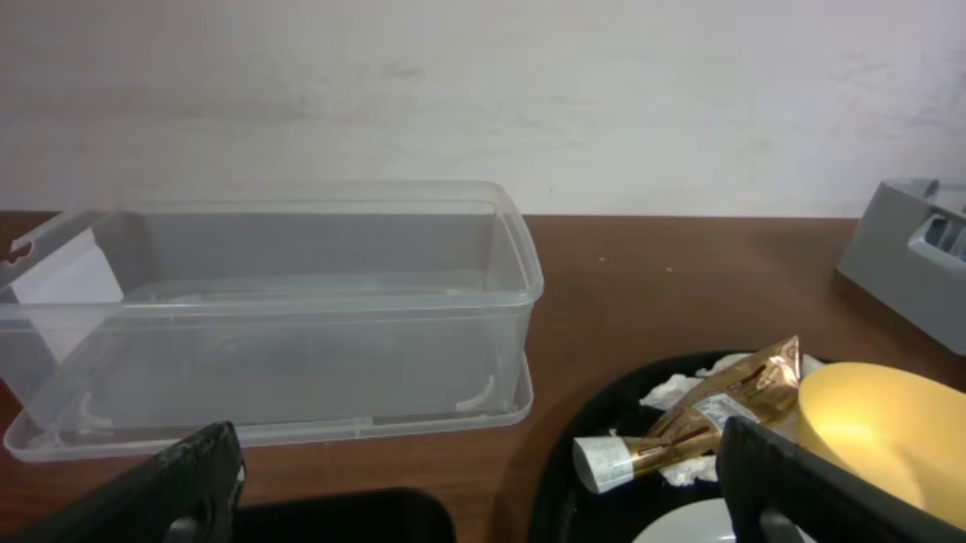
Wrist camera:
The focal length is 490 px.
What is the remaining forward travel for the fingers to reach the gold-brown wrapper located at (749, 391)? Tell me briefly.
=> Close to 16.7 cm.
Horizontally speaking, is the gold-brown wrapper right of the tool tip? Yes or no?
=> yes
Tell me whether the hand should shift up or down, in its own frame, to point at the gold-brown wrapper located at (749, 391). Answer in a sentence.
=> It's down in the gripper's frame.
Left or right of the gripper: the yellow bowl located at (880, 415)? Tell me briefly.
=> right
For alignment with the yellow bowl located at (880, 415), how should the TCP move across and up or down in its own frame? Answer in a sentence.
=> Move 25.8 cm to the right and 14.9 cm down.
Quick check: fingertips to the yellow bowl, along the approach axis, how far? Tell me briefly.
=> 17.1 cm in the pointing direction.
